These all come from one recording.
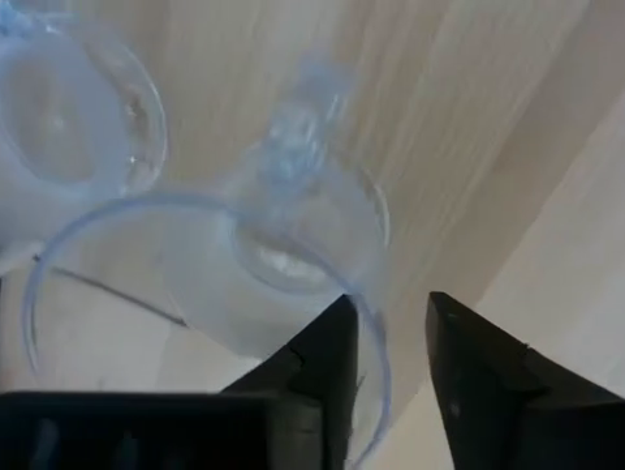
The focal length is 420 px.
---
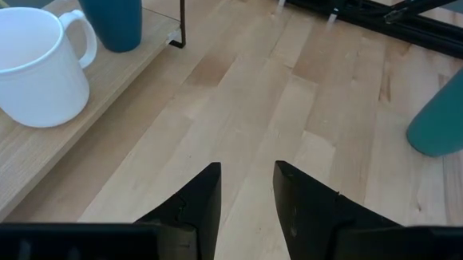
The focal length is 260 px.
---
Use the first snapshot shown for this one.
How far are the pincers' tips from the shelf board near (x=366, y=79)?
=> 7.6 centimetres
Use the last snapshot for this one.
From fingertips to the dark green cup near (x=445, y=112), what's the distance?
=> 33.2 centimetres
